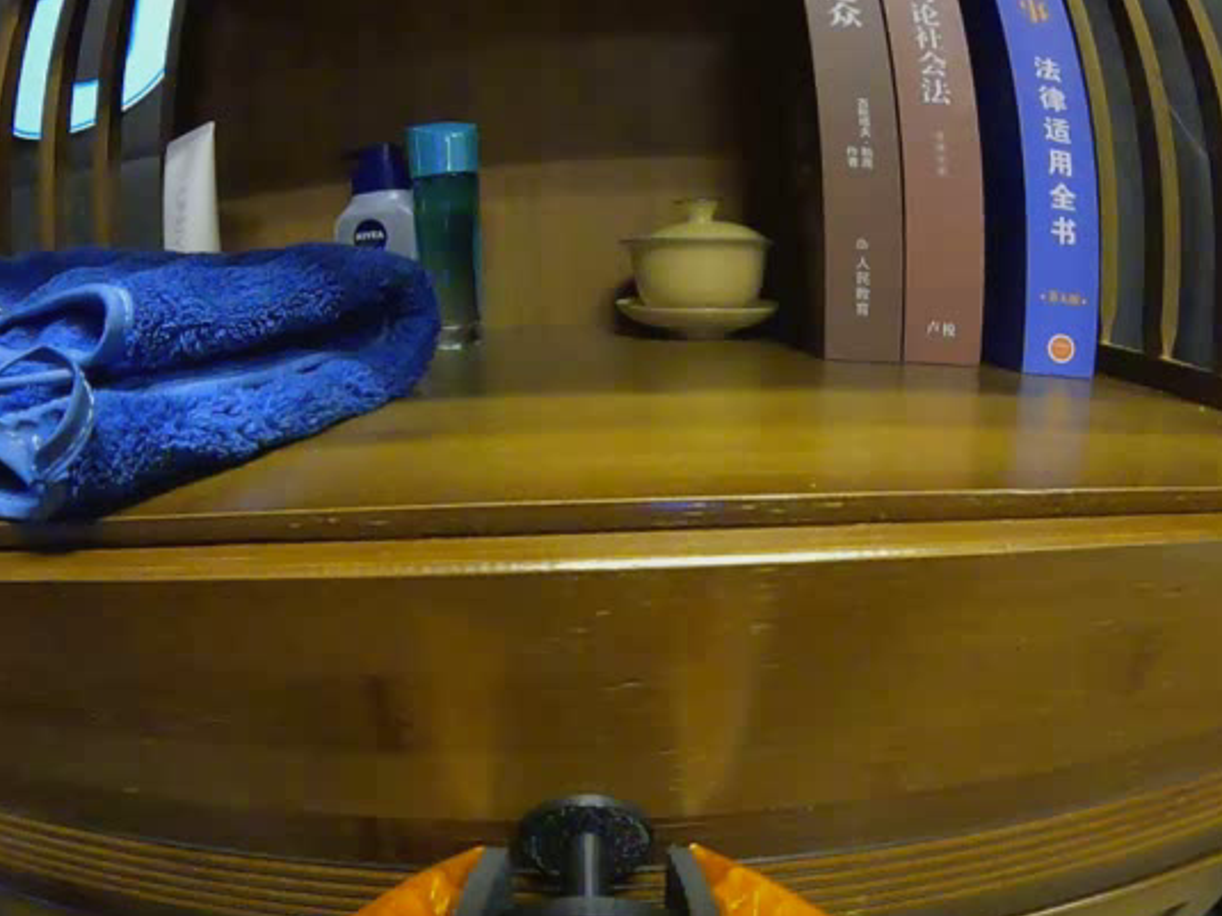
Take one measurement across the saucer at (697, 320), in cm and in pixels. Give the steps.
Actual size: about 7.1 cm
Edge pixels: (624, 316), (766, 319)
Size in pixels = sqrt((766 - 624)^2 + (319 - 316)^2) = 142 px
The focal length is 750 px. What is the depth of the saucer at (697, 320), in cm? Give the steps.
Depth = focal length * actual size / size in pixels = 750 * 7.1 / 142 = 37.5 cm
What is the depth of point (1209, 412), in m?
0.215
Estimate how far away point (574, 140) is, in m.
0.385
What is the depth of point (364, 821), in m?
0.141
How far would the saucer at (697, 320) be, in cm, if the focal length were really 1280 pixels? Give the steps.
Depth = focal length * actual size / size in pixels = 1280 * 7.1 / 142 = 64.0 cm
